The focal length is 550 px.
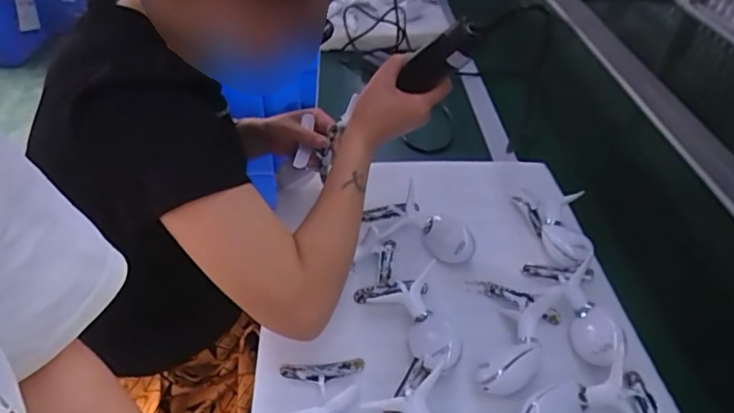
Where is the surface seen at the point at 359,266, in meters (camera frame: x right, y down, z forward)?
(-0.009, 0.072, 0.655)

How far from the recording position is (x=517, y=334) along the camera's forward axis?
56.9 centimetres

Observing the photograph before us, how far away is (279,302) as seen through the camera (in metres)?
0.51

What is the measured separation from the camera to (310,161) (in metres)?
0.73

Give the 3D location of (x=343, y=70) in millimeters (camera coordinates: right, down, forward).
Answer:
(-52, -300, 1224)

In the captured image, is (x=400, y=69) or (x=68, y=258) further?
(x=400, y=69)

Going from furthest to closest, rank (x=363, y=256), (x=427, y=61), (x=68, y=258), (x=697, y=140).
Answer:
(x=697, y=140) → (x=363, y=256) → (x=427, y=61) → (x=68, y=258)

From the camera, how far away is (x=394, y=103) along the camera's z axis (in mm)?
613

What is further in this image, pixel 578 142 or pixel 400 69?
pixel 578 142

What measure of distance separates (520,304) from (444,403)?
15.2 cm

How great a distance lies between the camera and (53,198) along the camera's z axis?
28.4cm

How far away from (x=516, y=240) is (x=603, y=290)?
119mm

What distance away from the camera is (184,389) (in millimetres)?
708

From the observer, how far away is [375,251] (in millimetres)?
679

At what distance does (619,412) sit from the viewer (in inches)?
19.72

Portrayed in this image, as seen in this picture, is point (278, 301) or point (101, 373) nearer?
point (101, 373)

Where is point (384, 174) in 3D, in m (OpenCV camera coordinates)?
(0.027, -0.049, 0.859)

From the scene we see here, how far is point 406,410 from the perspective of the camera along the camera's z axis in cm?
49.1

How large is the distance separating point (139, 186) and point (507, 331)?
16.04 inches

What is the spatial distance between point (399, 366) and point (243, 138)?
40.1cm

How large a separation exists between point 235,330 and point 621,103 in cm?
101.6

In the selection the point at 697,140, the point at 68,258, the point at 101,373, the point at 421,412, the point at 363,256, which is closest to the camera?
the point at 68,258

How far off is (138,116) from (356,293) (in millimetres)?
300
